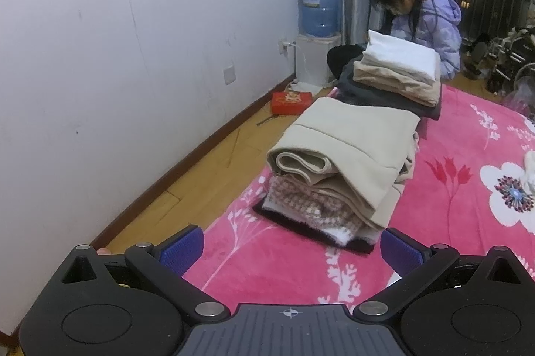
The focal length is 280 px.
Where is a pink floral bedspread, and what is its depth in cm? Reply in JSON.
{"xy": [464, 198], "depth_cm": 51.8}
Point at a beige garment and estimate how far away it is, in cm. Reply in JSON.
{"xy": [353, 155], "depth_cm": 42.5}
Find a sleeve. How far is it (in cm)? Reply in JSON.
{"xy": [445, 35], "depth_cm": 101.2}
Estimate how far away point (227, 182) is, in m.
1.22
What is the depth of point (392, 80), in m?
0.62
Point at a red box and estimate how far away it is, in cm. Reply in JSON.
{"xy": [287, 102], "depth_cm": 155.1}
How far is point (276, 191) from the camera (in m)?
0.46
